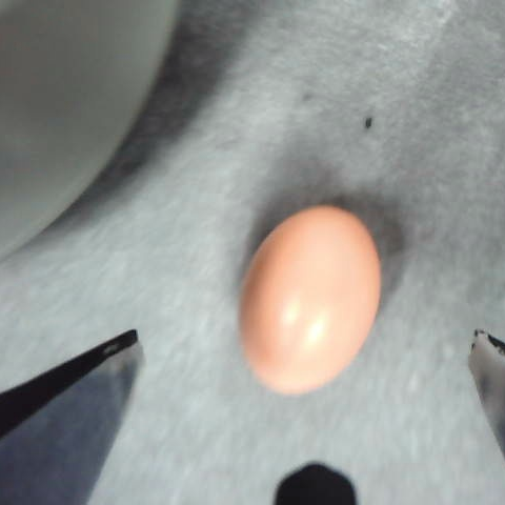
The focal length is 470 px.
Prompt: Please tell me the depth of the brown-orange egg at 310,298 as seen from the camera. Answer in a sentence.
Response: The camera sees the brown-orange egg at 310,298 at a depth of 13.9 cm.

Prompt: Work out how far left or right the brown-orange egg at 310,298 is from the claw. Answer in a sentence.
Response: The left/right displacement of the brown-orange egg at 310,298 relative to the tool tip is 0.1 cm right.

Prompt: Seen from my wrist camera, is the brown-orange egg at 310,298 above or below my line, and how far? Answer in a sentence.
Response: Seen from the wrist camera, the brown-orange egg at 310,298 sits off the gripper axis vertically, at 0.9 cm up.

